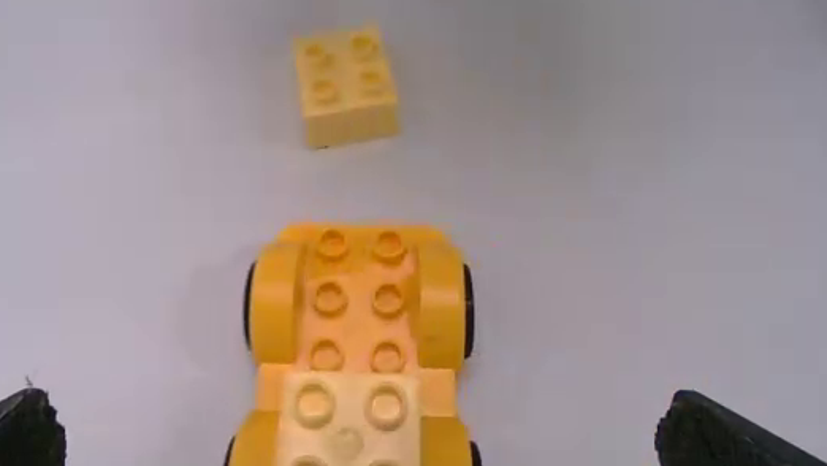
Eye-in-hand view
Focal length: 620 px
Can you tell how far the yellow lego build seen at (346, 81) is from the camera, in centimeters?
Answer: ~21.1 cm
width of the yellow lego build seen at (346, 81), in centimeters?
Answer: ~3.1 cm
